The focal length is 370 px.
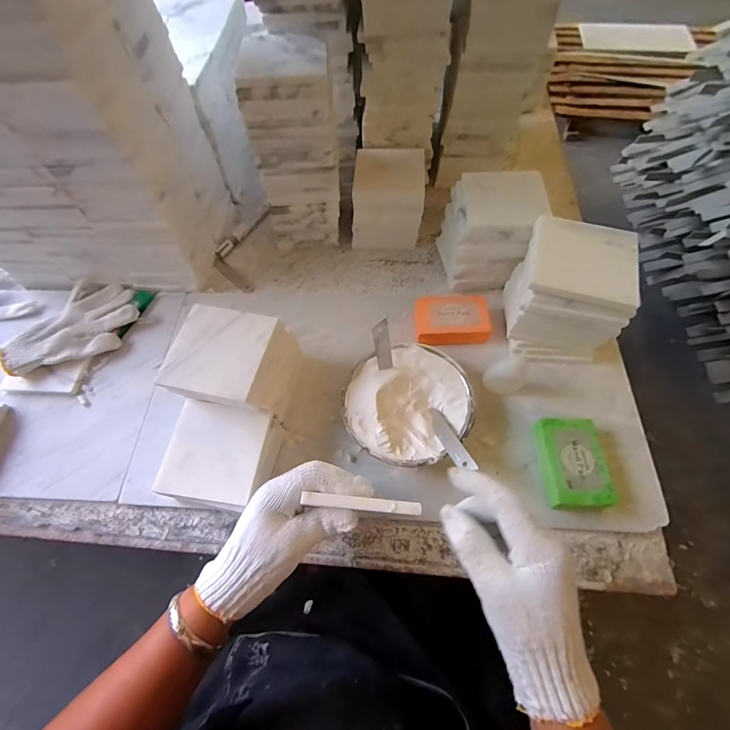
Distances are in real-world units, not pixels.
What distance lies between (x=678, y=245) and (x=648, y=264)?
123 mm

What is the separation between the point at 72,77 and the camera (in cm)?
33.1

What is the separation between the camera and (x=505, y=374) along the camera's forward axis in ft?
1.385

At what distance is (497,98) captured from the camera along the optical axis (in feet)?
1.742

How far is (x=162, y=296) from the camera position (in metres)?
0.567

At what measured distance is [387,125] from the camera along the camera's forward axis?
0.547m

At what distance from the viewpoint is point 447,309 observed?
0.494m

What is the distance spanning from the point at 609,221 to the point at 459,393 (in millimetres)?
1751

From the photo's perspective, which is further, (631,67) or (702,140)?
(631,67)

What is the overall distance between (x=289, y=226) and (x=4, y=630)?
145.7 cm

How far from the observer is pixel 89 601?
3.570ft

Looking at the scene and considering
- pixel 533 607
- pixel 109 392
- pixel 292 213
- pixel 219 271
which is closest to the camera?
pixel 533 607

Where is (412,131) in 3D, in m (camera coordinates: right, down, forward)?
(0.069, -0.342, 0.552)

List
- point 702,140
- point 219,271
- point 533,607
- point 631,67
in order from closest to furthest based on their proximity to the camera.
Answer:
point 533,607
point 219,271
point 702,140
point 631,67

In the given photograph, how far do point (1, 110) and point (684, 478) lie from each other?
182.3cm

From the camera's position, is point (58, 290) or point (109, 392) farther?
point (58, 290)

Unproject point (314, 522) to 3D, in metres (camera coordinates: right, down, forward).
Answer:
(-0.043, 0.134, 0.311)

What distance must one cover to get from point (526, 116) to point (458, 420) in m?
0.702

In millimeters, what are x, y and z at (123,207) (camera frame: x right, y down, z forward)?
(-299, -195, 459)

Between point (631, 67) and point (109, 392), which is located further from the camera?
point (631, 67)

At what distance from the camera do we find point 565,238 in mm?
382

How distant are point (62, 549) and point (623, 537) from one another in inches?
59.06

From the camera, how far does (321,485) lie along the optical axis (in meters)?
0.312
